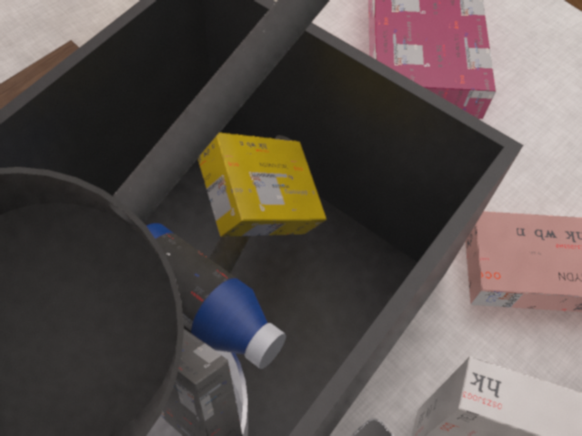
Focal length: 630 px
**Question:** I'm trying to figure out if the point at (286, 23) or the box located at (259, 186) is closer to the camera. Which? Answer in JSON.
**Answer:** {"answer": "point at (286, 23)"}

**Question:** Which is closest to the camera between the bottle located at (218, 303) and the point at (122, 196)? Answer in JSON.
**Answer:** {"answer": "point at (122, 196)"}

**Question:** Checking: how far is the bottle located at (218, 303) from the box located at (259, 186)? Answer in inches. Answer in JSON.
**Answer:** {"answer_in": 3.6}

